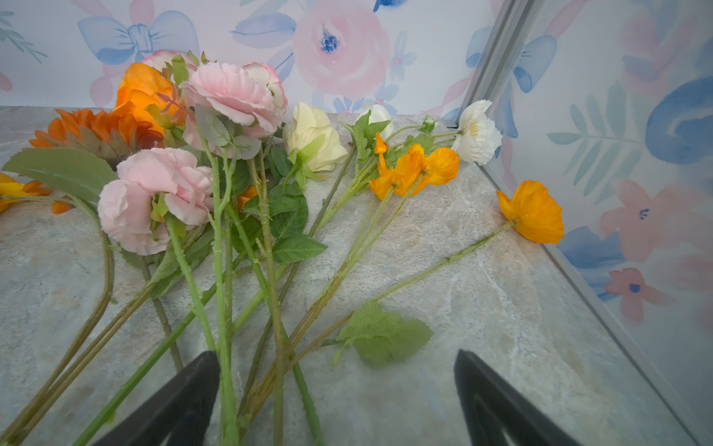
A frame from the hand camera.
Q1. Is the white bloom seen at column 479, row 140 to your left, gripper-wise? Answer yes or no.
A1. No.

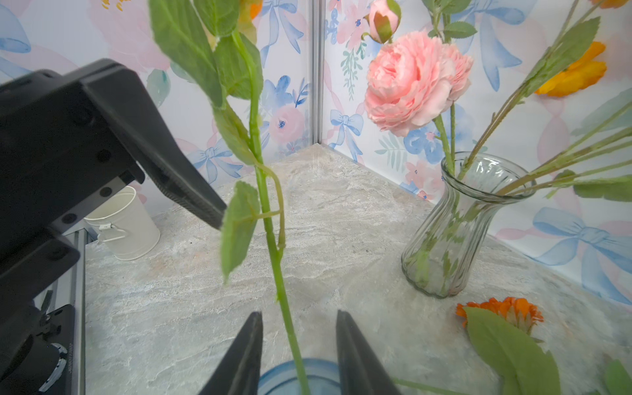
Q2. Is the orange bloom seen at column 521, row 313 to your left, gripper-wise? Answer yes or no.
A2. No.

